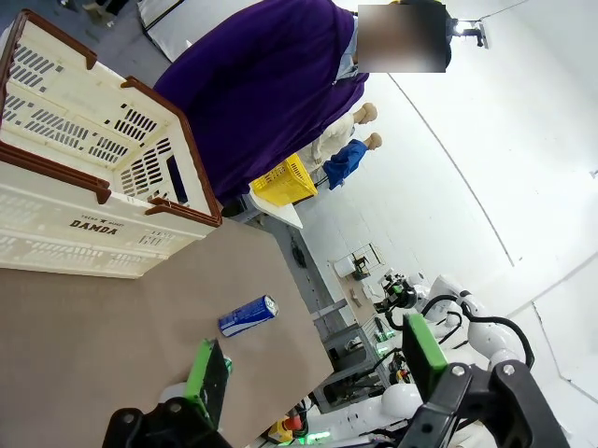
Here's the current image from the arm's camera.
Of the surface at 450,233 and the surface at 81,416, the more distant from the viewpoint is the surface at 450,233.
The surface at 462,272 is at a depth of 3.43 metres.
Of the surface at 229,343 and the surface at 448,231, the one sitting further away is the surface at 448,231.
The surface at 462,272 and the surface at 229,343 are 3.41 metres apart.
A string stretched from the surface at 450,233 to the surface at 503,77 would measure 2.04 metres.
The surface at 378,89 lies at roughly 3.81 metres from the camera.
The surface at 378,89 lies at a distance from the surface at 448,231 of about 1.90 metres.
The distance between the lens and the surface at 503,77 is 3.21 metres.
